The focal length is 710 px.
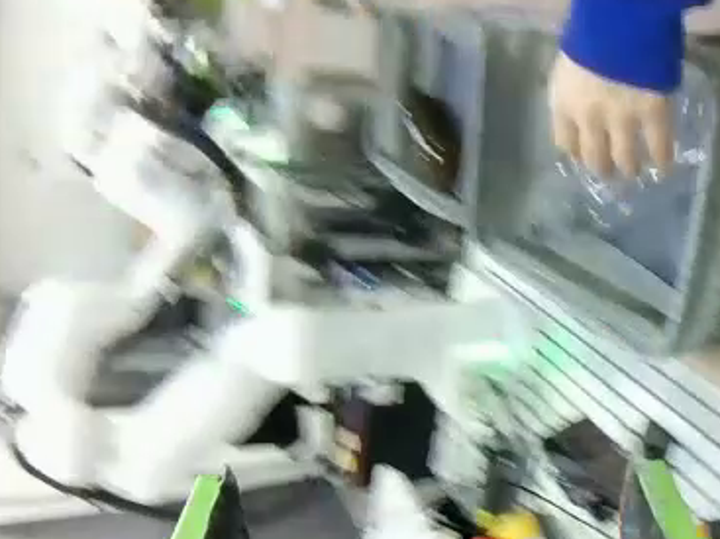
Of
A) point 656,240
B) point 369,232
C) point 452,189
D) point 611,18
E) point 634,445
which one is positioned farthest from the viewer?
point 369,232

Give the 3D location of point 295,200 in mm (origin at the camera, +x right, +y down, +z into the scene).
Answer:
(-229, -241, 2494)

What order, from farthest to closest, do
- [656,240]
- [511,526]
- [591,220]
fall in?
[511,526], [591,220], [656,240]

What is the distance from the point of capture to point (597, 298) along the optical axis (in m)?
0.552

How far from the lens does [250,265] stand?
269.3cm

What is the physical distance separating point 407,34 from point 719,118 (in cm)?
61.6

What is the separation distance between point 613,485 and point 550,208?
29.7 cm

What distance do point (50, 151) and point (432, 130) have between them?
4.644 meters

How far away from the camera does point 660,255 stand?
553mm

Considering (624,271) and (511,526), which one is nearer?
(624,271)

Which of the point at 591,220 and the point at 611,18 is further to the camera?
the point at 591,220

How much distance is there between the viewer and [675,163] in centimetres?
53.6

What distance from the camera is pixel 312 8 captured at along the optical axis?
237.5 centimetres

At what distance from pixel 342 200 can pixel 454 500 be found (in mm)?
1685

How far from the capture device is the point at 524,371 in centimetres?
99.2

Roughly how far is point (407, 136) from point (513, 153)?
30.7 centimetres

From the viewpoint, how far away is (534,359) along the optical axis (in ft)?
3.189

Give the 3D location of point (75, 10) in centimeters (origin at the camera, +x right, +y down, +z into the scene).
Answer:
(-208.1, -188.0, 468.2)

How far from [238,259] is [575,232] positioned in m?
2.336

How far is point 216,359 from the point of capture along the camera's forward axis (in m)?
0.946

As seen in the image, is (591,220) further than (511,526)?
No

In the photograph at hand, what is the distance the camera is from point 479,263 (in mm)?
1110

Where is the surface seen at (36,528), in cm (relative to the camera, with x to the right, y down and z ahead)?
(-162.4, 125.4, 312.7)
